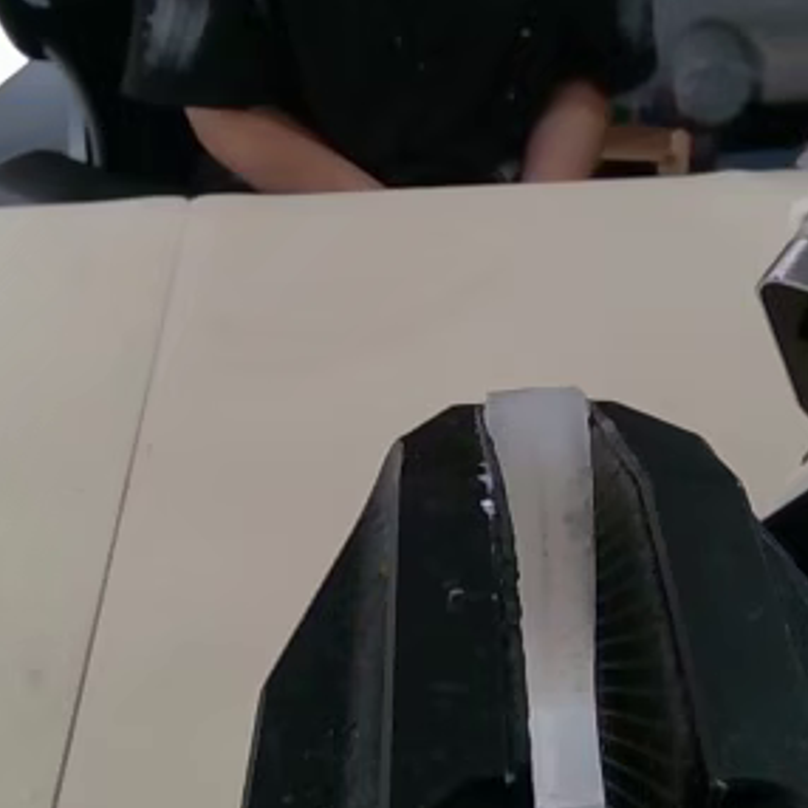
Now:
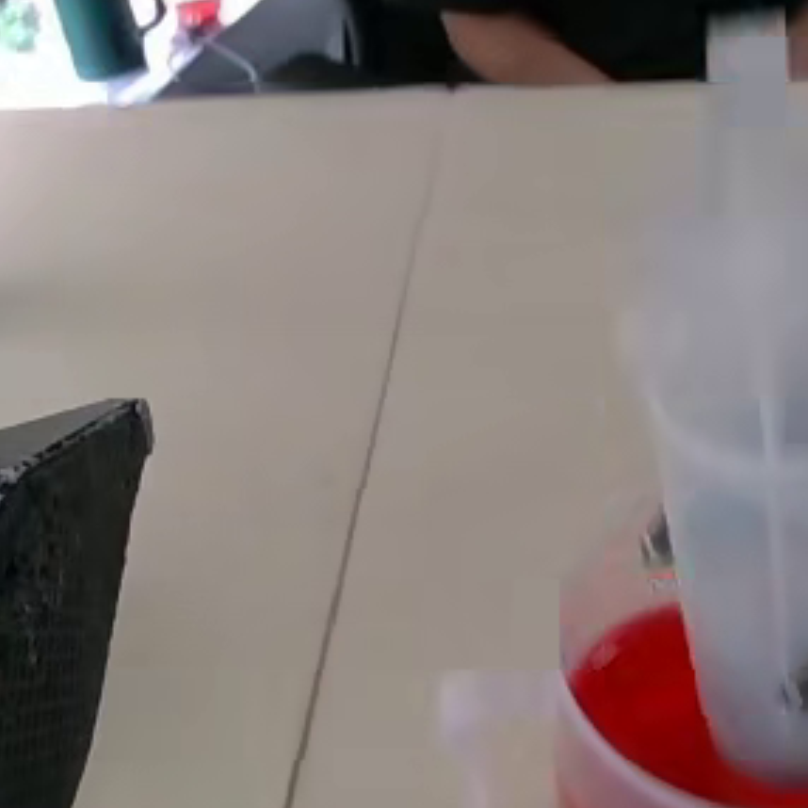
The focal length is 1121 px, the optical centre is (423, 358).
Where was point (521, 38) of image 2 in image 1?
[273, 133]
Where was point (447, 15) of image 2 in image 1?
[193, 110]
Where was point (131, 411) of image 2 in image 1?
on the gripper
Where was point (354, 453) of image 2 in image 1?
[71, 653]
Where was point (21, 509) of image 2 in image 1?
on the gripper
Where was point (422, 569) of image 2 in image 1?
[153, 805]
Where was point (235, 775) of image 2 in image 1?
out of view
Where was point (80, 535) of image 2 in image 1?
on the gripper
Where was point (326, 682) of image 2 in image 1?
out of view
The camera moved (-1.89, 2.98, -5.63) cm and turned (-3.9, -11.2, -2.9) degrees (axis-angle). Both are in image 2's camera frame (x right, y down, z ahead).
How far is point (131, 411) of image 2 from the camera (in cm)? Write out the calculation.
Match in image 1: it moves with the camera, so can't triangulate
Estimated depth ≈ 9.5 cm
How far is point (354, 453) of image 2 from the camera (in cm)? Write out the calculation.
Match in image 1: (71, 653)
Lens distortion: small
Without the rotation = (71, 653) rotated by (3.9, 11.2, 2.9) degrees = (292, 551)
Parallax in y = 551 - 453 = 98 px
Pixels from centre = 551 - 358 = 193 px
Depth = (focal length · move down - pixels from centre · move ahead) / parallax = (1121 · 2.98 - 193 · (-5.63)) / 98 = (3340.58 - (-1086.59)) / 98 = 4427.17 / 98 = 45.2 cm
